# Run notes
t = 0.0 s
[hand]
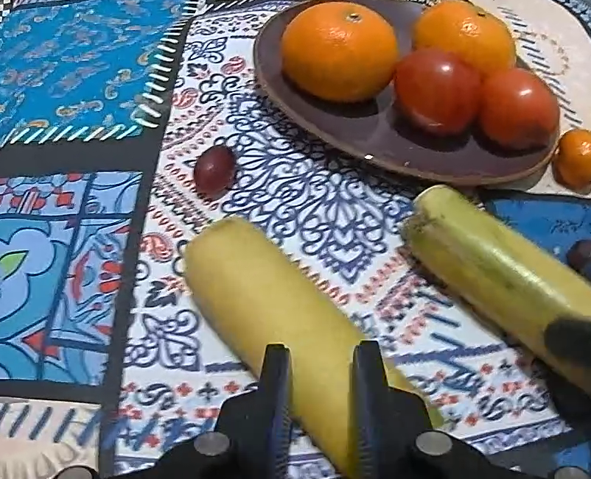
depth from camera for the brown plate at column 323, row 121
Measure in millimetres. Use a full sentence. The range from the camera to the brown plate at column 323, row 121 is 231 mm.
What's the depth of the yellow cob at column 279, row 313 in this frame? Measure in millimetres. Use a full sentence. Judging by eye, the yellow cob at column 279, row 313 is 141 mm from the camera.
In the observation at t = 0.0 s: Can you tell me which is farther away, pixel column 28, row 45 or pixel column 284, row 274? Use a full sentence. Of the pair pixel column 28, row 45 and pixel column 284, row 274, the one farther out is pixel column 28, row 45.
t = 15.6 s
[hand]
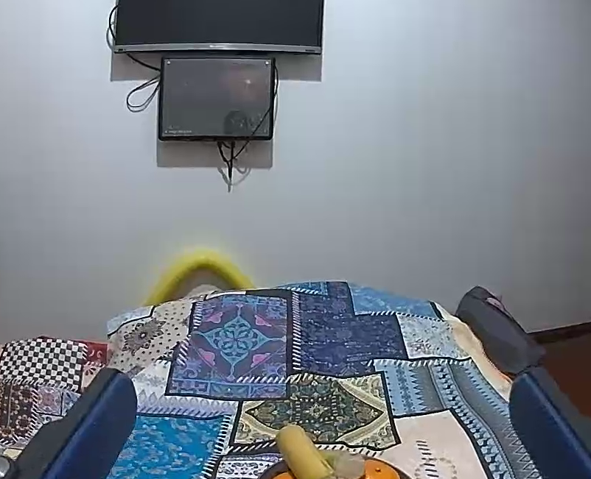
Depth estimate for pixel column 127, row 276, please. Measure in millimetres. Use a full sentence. The camera sees pixel column 127, row 276 at a depth of 1607 mm.
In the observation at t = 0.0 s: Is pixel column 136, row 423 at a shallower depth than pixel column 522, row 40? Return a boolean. true
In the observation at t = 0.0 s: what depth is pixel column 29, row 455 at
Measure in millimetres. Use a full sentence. The estimated depth of pixel column 29, row 455 from the camera is 128 mm.
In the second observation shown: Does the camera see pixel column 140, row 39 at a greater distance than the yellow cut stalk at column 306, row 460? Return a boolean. true
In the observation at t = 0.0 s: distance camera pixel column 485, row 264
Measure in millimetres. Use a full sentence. The distance between the lens and pixel column 485, row 264 is 158 mm.
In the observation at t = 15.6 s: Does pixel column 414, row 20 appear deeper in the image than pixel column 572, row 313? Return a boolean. false
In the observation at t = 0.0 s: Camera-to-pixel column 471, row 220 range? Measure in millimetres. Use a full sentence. Relative to the camera, pixel column 471, row 220 sits at a depth of 166 mm.
